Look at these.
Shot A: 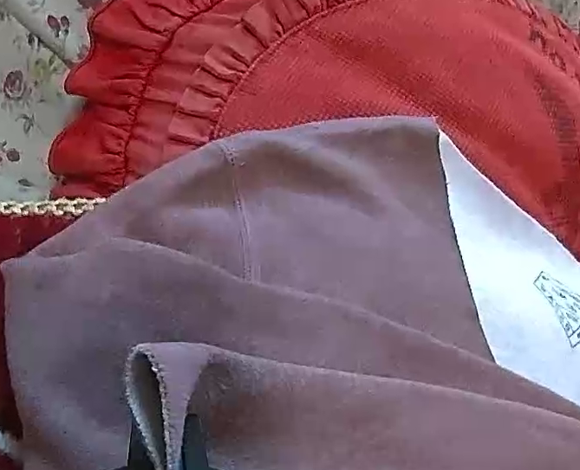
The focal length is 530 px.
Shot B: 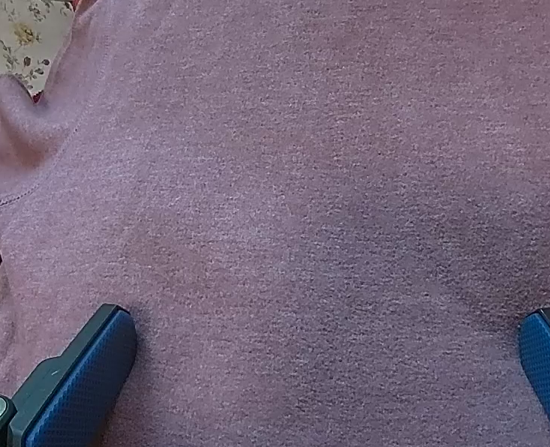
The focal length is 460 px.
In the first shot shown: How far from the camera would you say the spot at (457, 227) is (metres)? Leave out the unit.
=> 0.209
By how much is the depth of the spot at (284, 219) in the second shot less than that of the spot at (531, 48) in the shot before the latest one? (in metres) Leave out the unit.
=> 0.124
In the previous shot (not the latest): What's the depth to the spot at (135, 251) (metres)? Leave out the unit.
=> 0.157
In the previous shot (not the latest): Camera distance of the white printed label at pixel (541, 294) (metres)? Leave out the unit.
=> 0.224
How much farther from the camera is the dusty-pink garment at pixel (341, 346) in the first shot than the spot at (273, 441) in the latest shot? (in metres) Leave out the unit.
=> 0.070
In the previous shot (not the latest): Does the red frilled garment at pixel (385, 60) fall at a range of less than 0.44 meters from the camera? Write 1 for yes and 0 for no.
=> 1
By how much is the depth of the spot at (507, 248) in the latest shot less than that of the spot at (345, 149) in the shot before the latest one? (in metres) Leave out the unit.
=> 0.089
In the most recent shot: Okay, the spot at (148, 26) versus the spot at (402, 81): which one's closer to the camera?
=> spot at (402, 81)
